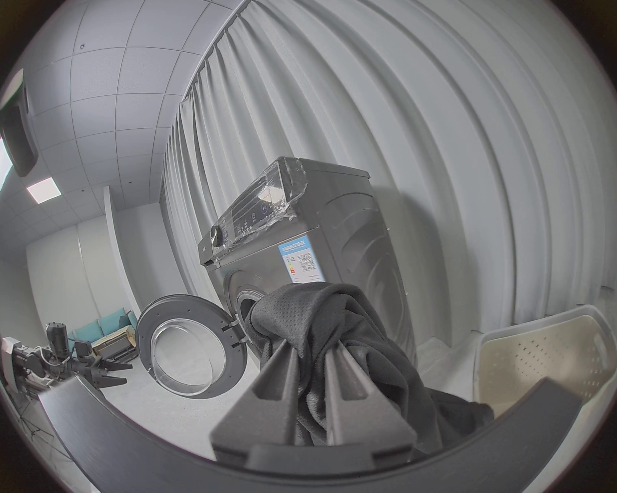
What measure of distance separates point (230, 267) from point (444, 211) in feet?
2.385

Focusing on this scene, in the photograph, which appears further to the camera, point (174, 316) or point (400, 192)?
point (400, 192)

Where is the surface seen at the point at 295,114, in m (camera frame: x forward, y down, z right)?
(0.713, -0.660, -0.063)

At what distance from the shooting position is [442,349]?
0.588m

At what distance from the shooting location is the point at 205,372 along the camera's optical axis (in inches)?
19.07

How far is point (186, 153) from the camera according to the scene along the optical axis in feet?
4.642

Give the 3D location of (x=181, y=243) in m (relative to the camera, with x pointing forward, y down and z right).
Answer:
(1.976, -0.034, -1.724)

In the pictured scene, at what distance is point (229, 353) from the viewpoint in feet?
1.778

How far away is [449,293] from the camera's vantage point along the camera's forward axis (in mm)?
527

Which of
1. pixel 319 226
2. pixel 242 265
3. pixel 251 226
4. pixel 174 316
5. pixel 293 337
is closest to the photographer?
pixel 293 337

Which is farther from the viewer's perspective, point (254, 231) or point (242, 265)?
point (242, 265)

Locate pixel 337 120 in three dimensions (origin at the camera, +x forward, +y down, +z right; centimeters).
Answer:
(60.4, -52.5, 12.3)

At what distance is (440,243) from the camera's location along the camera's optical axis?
0.516 meters

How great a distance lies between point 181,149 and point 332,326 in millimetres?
2203

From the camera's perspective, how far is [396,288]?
0.470 m

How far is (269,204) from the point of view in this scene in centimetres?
25.9

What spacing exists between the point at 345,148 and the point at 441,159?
0.380 meters

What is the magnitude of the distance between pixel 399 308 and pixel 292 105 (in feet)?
3.301

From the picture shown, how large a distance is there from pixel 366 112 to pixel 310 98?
1.002 feet

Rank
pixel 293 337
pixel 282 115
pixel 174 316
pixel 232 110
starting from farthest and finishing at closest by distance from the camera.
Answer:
pixel 232 110, pixel 282 115, pixel 174 316, pixel 293 337

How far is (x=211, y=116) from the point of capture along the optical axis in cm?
113.9

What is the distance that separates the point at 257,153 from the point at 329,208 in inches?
36.47

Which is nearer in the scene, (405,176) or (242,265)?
(242,265)
